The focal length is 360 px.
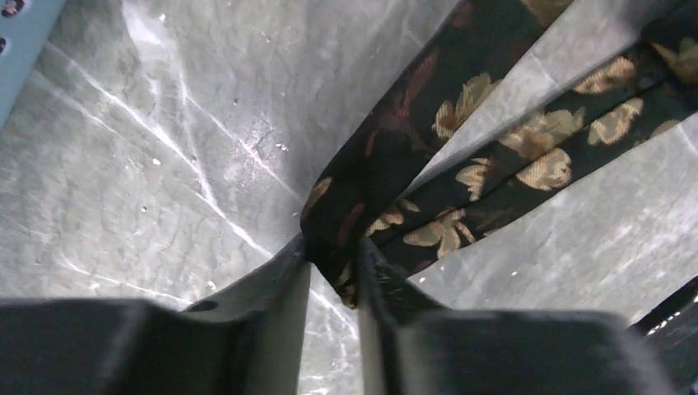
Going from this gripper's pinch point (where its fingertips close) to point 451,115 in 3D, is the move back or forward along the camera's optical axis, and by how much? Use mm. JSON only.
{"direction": "back", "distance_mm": 20}

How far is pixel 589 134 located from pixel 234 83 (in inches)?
5.28

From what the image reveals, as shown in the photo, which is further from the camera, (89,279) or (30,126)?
(89,279)

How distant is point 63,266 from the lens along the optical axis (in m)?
0.159

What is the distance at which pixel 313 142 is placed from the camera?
13.7cm

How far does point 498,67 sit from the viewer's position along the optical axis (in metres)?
0.123

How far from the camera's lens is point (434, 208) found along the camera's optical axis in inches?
5.69

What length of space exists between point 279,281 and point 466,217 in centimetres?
8.7

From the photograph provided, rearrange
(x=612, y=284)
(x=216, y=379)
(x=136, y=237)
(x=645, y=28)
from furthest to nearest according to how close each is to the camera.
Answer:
(x=612, y=284) → (x=136, y=237) → (x=645, y=28) → (x=216, y=379)

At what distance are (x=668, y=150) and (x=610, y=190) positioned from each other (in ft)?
0.084

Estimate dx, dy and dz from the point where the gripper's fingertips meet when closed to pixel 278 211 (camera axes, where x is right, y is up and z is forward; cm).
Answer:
(-2.3, 1.3, 0.1)

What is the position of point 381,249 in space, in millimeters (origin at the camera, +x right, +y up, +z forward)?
(14, -21, 150)

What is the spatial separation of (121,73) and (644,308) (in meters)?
0.262

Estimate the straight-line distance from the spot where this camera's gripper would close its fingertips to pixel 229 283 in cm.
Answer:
5.7

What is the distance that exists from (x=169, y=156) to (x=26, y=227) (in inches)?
2.92

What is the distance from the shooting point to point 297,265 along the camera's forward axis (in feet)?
0.364

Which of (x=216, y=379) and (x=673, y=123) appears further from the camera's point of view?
(x=673, y=123)

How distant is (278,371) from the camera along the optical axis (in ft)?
0.278

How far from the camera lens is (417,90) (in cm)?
12.5

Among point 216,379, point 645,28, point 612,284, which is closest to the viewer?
point 216,379

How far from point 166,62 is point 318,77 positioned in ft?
0.173

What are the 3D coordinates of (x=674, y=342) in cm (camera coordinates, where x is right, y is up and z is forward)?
(18.0, -7.9, 19.4)

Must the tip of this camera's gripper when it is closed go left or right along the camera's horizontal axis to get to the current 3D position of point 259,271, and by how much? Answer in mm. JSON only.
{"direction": "left", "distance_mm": 19}

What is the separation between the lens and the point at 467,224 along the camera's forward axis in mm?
147

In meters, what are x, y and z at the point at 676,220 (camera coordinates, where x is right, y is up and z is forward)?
(0.148, -0.009, 0.159)

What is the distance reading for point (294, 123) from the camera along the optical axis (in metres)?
0.134

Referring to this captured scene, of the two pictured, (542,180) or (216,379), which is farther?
(542,180)
